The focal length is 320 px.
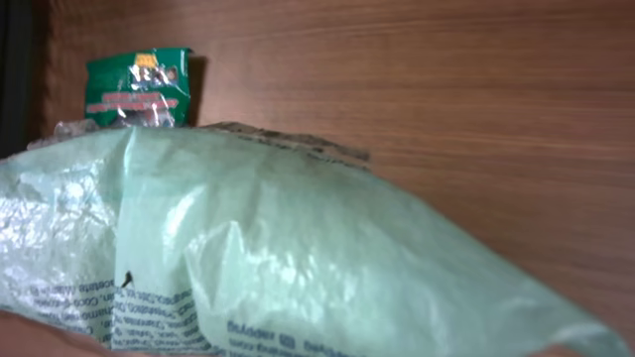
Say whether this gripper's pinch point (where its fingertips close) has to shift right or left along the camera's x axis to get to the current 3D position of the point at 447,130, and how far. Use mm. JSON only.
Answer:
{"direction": "right", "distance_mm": 113}

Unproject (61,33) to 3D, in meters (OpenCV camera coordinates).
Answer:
(-0.312, -0.178, 0.392)

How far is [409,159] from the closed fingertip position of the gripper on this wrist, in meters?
0.206

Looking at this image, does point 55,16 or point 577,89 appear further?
point 55,16

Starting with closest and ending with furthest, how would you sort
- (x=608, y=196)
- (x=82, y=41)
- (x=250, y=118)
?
(x=608, y=196), (x=250, y=118), (x=82, y=41)

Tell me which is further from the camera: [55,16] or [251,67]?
[55,16]

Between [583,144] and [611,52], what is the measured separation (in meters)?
0.073

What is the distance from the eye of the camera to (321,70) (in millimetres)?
302

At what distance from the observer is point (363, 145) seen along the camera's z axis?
0.288 meters

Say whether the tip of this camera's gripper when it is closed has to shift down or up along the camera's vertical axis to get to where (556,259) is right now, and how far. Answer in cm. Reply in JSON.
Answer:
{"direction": "down", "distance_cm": 2.8}

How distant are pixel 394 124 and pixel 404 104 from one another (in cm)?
1.9

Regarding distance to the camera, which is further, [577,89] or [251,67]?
[251,67]

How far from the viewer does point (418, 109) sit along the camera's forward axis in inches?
10.93

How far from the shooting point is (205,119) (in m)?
0.332

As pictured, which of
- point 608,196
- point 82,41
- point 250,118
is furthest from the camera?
point 82,41

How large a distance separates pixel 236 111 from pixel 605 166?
31.4 cm

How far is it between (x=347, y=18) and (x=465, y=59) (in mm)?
112

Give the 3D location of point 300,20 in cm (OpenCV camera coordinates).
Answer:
(-1.4, -15.2, 31.1)

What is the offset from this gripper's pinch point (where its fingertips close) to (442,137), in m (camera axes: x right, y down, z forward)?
(0.108, -0.069, 0.177)

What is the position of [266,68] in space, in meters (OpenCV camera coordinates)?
(-0.047, -0.107, 0.317)

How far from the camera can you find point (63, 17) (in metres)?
0.393

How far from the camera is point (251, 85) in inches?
12.61

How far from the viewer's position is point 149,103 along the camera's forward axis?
1.070 feet

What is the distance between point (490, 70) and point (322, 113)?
145 millimetres

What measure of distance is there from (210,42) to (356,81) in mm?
162

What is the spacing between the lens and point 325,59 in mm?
302

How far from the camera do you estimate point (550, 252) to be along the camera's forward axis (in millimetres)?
246
